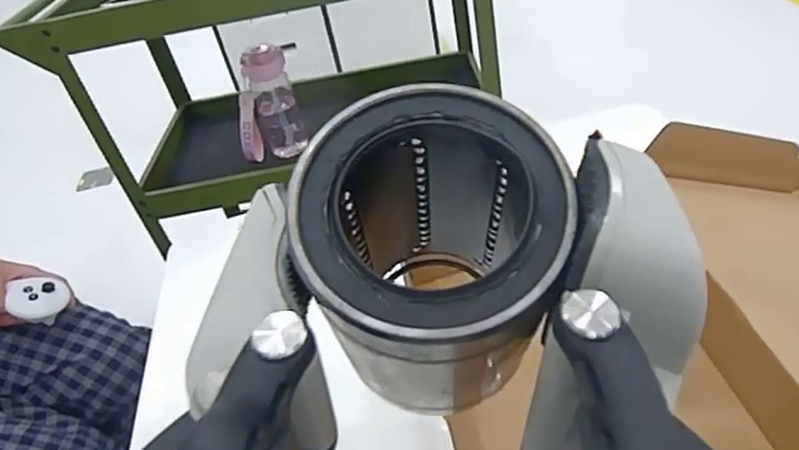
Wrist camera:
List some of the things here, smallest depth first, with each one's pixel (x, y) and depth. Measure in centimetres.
- pink water bottle: [269, 100]; 106.8 cm
- white cabinet: [303, 35]; 196.8 cm

